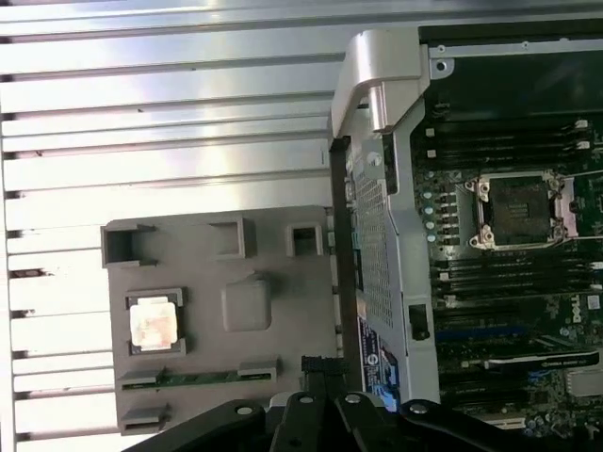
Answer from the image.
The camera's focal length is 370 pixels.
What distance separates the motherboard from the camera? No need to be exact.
36 cm
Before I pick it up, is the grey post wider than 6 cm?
nope
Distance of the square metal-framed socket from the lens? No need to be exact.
36 cm
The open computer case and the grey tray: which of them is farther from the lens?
the grey tray
